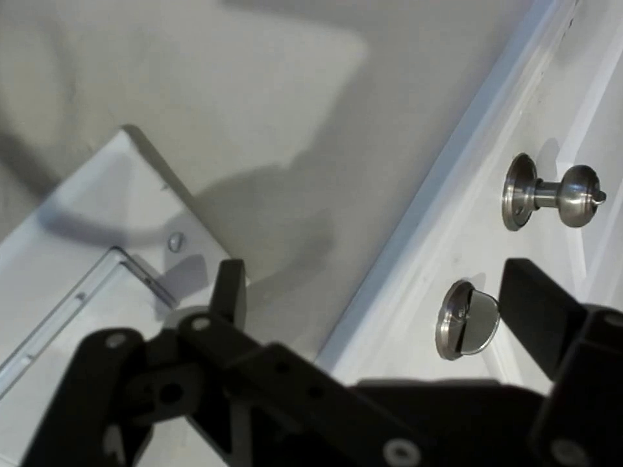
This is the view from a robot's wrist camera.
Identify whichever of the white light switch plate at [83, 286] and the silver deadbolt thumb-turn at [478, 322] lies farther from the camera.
silver deadbolt thumb-turn
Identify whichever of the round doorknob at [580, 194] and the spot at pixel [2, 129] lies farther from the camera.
round doorknob at [580, 194]
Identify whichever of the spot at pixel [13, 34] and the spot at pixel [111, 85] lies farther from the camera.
spot at pixel [111, 85]
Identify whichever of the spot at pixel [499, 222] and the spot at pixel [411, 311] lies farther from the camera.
spot at pixel [499, 222]
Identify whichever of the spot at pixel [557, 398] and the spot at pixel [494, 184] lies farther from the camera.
spot at pixel [494, 184]
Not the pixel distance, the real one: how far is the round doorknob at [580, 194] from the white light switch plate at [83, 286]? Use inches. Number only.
15.0
